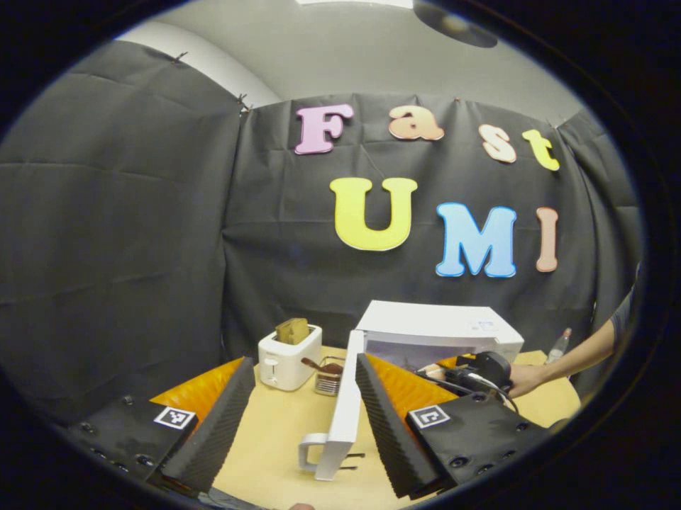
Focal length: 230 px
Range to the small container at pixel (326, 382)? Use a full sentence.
The depth of the small container at pixel (326, 382) is 55.5 centimeters.
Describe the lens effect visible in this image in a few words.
Fisheye distortion with dark, rounded edges
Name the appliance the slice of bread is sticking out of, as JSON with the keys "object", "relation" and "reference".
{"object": "slice of bread", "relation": "in", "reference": "white toaster"}
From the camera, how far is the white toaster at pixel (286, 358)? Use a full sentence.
From the viewpoint of this photo, the white toaster at pixel (286, 358) is 52.6 centimeters away.
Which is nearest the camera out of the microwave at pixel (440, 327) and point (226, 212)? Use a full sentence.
When the microwave at pixel (440, 327) and point (226, 212) are compared by distance to the camera, the closer is the microwave at pixel (440, 327).
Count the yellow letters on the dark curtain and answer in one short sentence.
There are two yellow letters on the dark curtain.
